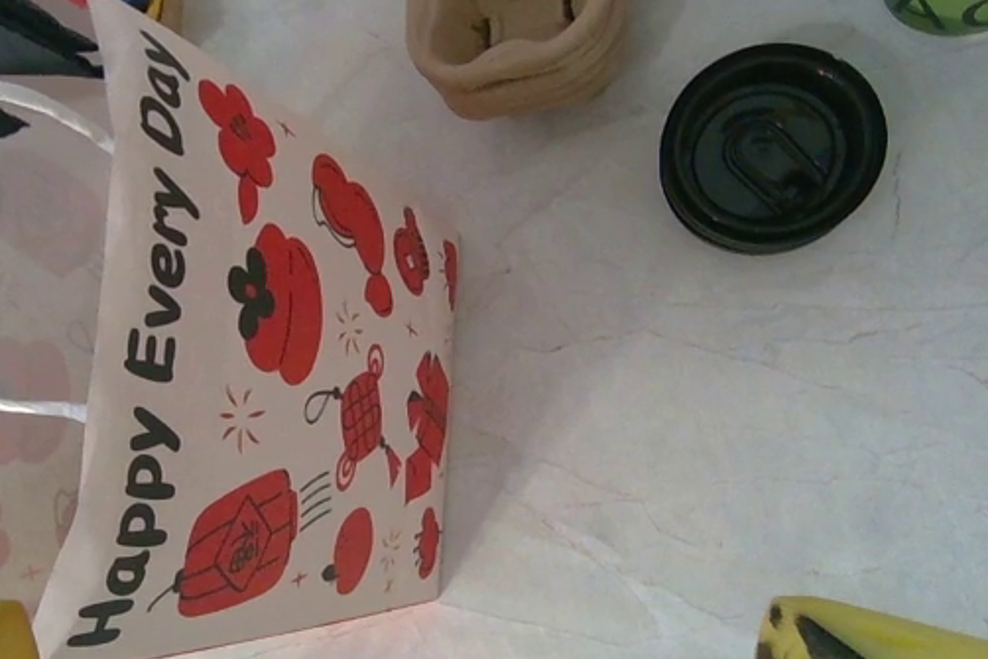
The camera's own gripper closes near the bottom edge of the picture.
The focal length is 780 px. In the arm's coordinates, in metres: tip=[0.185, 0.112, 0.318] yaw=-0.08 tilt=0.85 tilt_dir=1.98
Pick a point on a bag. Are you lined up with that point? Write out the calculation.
Bag: at (197, 286)
Going straight down, the gripper lands at: (707, 574)
Offset right in the image: about -0.108 m
Offset up in the image: about 0.089 m
Image right, in the arm's axes = (cos(yaw), sin(yaw)) = (cos(-0.08), sin(-0.08)) = (0.997, -0.080)
Image up, in the arm's axes = (-sin(yaw), cos(yaw)) = (0.080, 0.997)
Move = offset right * image right + offset up * image up = -0.108 * (0.997, -0.080) + 0.089 * (0.080, 0.997) = (-0.101, 0.097) m
Target = tip + move = (0.185, 0.112) + (-0.101, 0.097) = (0.084, 0.209) m
Length of the move = sqrt((-0.101)^2 + 0.097^2) = 0.140 m
Lined up (within 0.02 m)? 0.140 >= 0.02, so no
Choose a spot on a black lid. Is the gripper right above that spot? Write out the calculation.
Black lid: at (774, 138)
Going straight down, the gripper lands at: (707, 574)
Offset right in the image: about 0.054 m
Offset up in the image: about 0.193 m
Image right, in the arm's axes = (cos(yaw), sin(yaw)) = (cos(-0.08), sin(-0.08)) = (0.997, -0.080)
Image up, in the arm's axes = (-sin(yaw), cos(yaw)) = (0.080, 0.997)
Move = offset right * image right + offset up * image up = 0.054 * (0.997, -0.080) + 0.193 * (0.080, 0.997) = (0.069, 0.188) m
Target = tip + move = (0.185, 0.112) + (0.069, 0.188) = (0.254, 0.300) m
Length of the move = sqrt(0.069^2 + 0.188^2) = 0.200 m
Lined up (within 0.02 m)? 0.200 >= 0.02, so no
